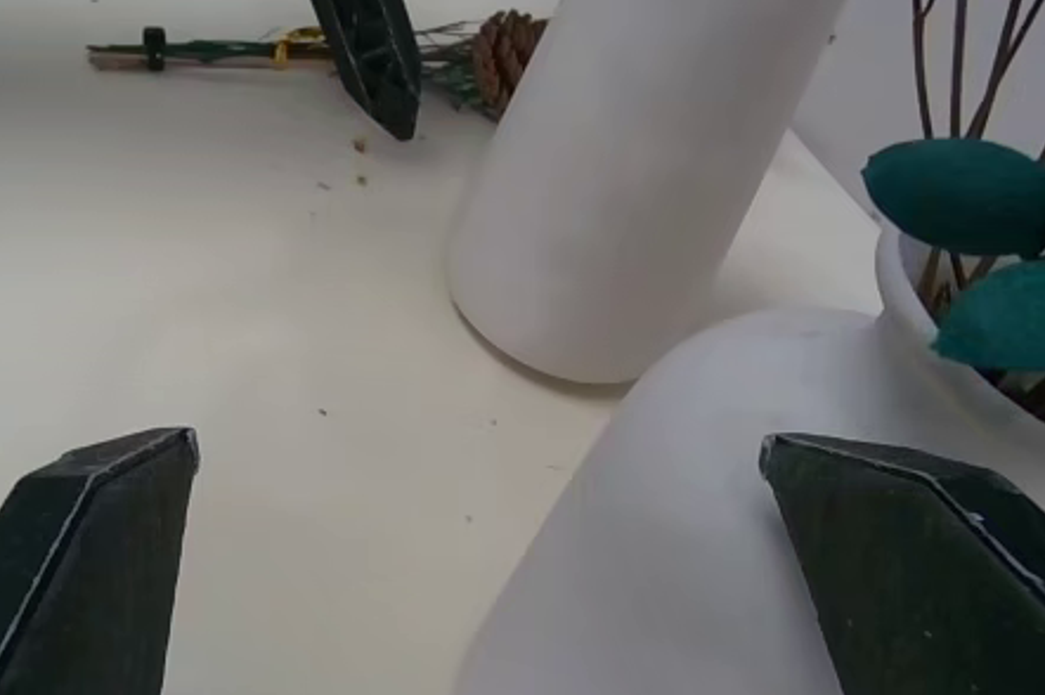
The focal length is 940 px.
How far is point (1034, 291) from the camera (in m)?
0.08
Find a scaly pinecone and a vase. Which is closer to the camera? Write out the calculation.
Scaly pinecone: at (507, 36), depth ≈ 36.8 cm
Vase: at (634, 147), depth ≈ 23.5 cm
Compare the depths: 23.5 < 36.8
Answer: vase
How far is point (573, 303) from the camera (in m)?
0.27
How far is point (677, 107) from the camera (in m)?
0.23
